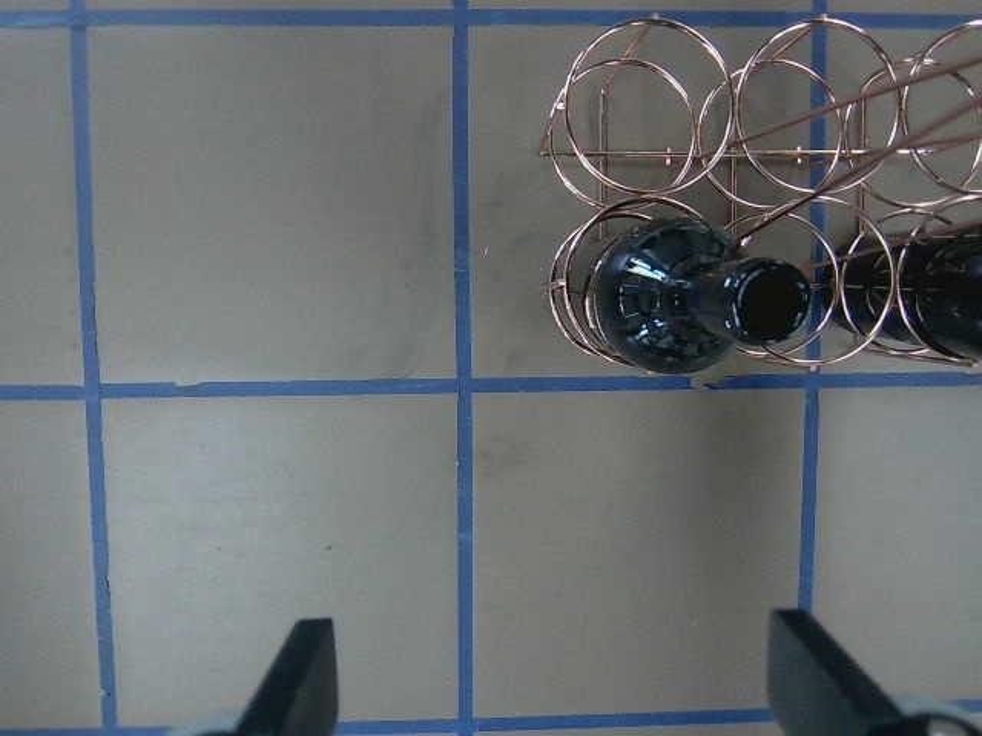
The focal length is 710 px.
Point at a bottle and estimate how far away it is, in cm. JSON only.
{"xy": [672, 298], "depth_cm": 28.8}
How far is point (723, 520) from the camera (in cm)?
48.9
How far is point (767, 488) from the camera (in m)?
0.489
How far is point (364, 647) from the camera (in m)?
0.487
